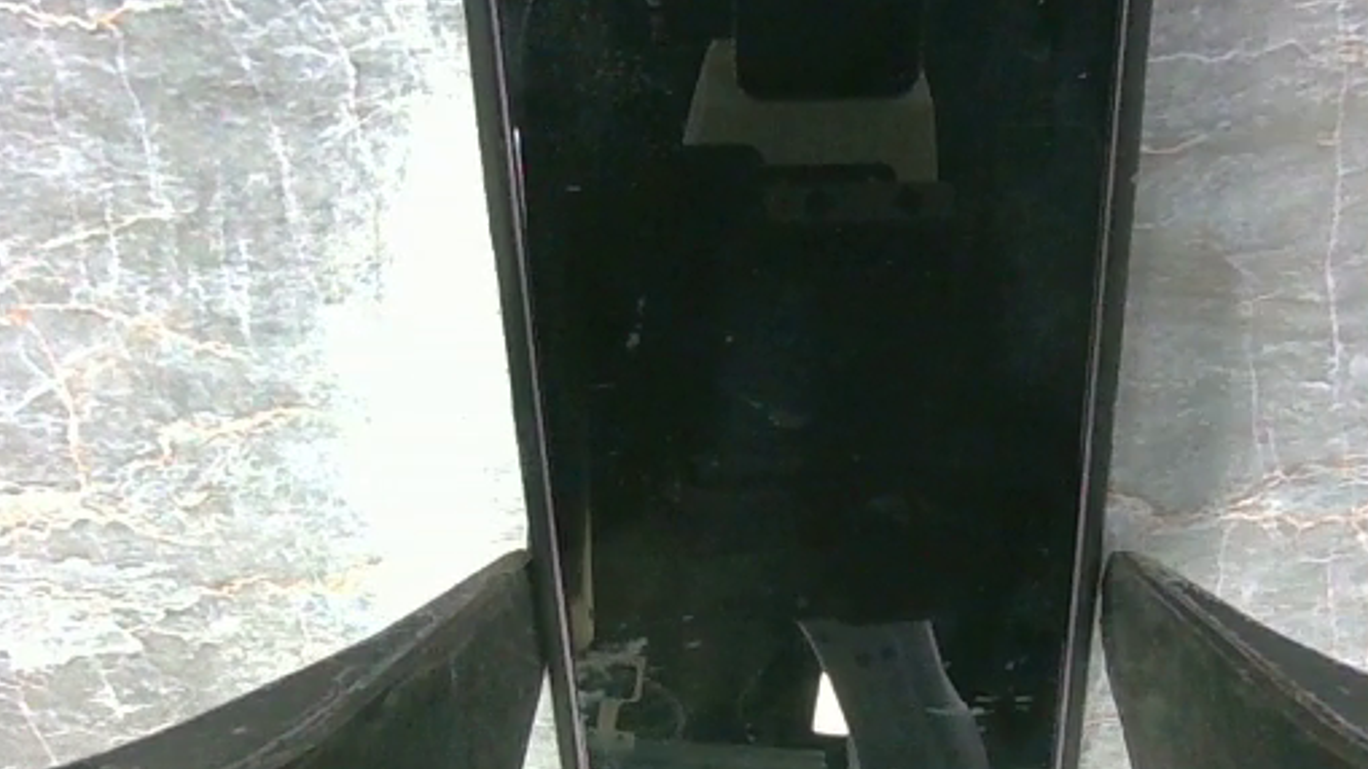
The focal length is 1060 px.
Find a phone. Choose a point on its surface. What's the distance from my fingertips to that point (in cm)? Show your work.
Where the fingertips would meet: at (826, 572), depth ≈ 14.9 cm
Phone: at (810, 71), depth ≈ 12.2 cm
Forward = object depth - fingertip depth = 12.2 - 14.9 = -2.7 cm
Right of the fingertips ≈ -0.1 cm
Down from the fingertips ≈ -6.2 cm
Distance = √(forward² + right² + down²) = √((-2.7)² + (-0.1)² + (-6.2)²) = 6.8 cm
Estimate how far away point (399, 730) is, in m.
0.098
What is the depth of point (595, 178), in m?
0.126
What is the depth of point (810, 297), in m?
0.132
